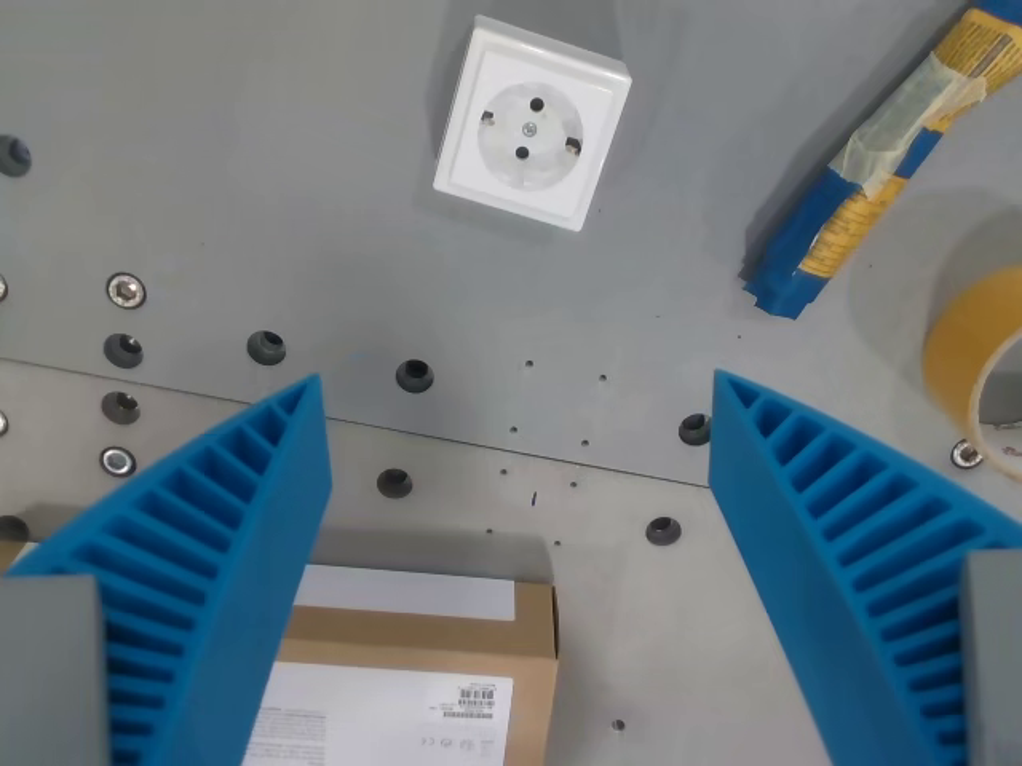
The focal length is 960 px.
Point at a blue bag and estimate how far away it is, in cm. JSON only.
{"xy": [869, 176], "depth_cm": 38.5}
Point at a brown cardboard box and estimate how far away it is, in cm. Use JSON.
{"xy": [431, 679], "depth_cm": 46.1}
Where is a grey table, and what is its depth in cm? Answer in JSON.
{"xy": [288, 192], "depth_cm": 42.5}
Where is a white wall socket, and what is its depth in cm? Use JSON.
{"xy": [532, 123], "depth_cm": 38.0}
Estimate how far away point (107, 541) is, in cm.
10.1
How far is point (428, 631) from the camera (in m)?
0.467
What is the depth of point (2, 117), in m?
0.410
